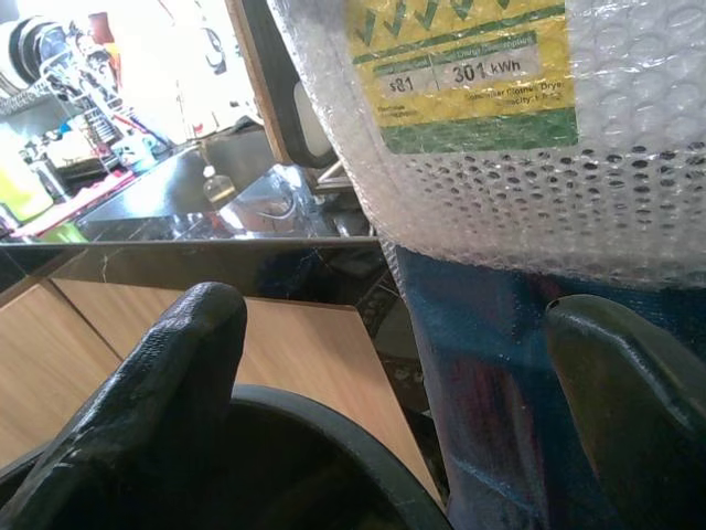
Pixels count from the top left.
Q: Is the spot at x=261, y=311 nearer to the camera than the spot at x=589, y=419, or the other way round?
Options: the spot at x=589, y=419 | the spot at x=261, y=311
A: the spot at x=589, y=419
Q: What depth does the camera see the spot at x=468, y=191 at?
Options: 18.3 cm | 6.1 cm | 10.6 cm | 31.7 cm
A: 18.3 cm
Q: distance from the spot at x=429, y=351 to the spot at x=589, y=419?
Options: 14.4 cm | 24.6 cm | 8.5 cm | 5.0 cm
A: 24.6 cm
Q: between the spot at x=505, y=101 and the spot at x=467, y=233 which is further from camera
Options: the spot at x=467, y=233 | the spot at x=505, y=101
A: the spot at x=467, y=233
Q: Tell which is farther away: the spot at x=6, y=50 or the spot at x=429, y=351.
Options: the spot at x=6, y=50 | the spot at x=429, y=351
A: the spot at x=6, y=50
Q: How far is the spot at x=467, y=233 to the spot at x=261, y=311?
Options: 71.8 cm | 43.0 cm
A: 43.0 cm
